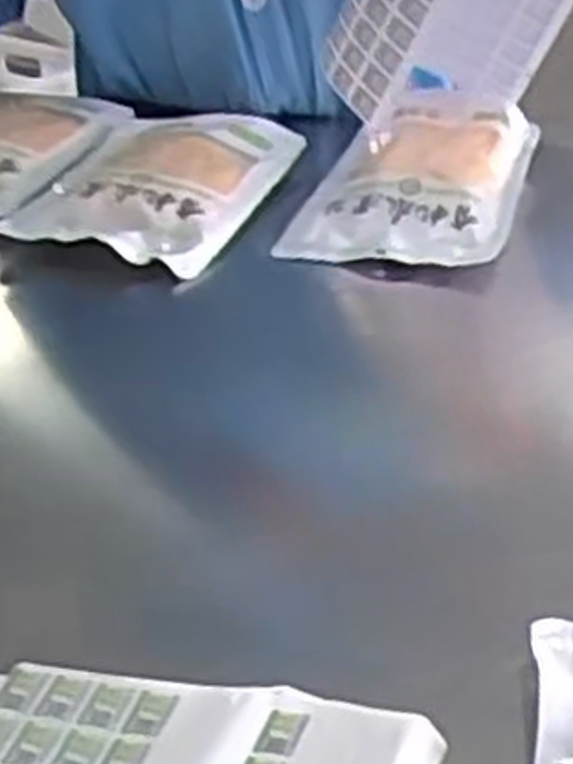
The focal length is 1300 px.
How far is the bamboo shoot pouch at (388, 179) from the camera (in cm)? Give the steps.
Opposite edges: (271, 253), (538, 131)
Real span: about 22.8 cm
Span in pixels = sqrt((538 - 271)^2 + (253 - 131)^2) = 294 px
Depth = focal length * real span / span in pixels = 1300 * 22.8 / 294 = 100.8 cm
